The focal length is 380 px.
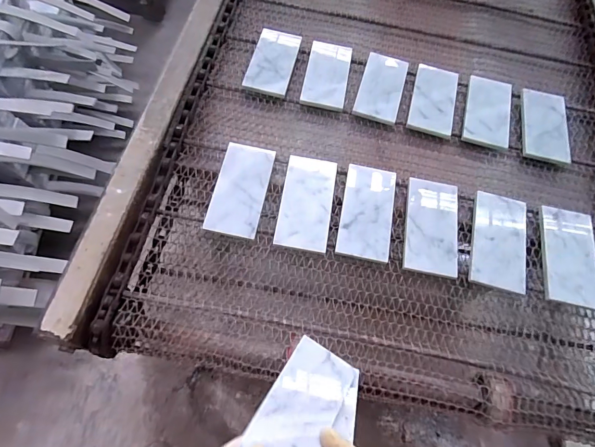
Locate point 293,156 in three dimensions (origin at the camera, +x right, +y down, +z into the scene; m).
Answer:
(-0.006, -0.109, 0.616)

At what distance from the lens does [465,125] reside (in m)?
0.684

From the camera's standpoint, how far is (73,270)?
0.505m

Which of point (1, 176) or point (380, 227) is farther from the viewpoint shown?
point (1, 176)

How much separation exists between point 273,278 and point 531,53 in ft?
2.509

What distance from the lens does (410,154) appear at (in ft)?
2.162

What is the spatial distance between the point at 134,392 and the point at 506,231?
1.111 m

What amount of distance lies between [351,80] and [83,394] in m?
1.153

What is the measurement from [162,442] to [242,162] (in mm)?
938

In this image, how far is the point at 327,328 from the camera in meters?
0.508

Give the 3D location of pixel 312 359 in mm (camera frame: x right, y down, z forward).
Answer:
(18, 164, 456)

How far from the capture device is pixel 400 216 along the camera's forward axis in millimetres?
606

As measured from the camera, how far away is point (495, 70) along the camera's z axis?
786 millimetres

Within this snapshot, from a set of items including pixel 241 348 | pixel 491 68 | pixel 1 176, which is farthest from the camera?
pixel 1 176

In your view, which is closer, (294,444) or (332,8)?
(294,444)

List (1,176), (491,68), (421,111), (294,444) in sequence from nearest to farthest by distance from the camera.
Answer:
(294,444), (421,111), (491,68), (1,176)

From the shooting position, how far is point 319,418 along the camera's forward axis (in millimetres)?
418

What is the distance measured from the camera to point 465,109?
2.322ft

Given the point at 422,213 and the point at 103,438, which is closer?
the point at 422,213

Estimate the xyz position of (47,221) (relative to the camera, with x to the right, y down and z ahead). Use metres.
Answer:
(-0.652, -0.004, 0.981)

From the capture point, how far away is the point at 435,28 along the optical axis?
0.828 metres

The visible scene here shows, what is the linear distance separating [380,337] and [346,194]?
0.721 feet

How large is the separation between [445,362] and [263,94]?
0.523m
